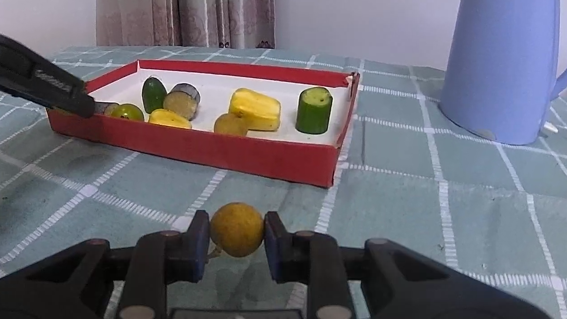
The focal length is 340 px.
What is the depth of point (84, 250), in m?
0.08
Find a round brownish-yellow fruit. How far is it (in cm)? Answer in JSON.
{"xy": [237, 224], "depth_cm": 12.8}
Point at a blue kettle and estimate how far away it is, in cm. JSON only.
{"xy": [502, 82], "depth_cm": 27.8}
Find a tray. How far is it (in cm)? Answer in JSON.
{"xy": [287, 155], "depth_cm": 23.9}
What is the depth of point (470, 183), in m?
0.24
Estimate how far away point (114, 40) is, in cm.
96.3
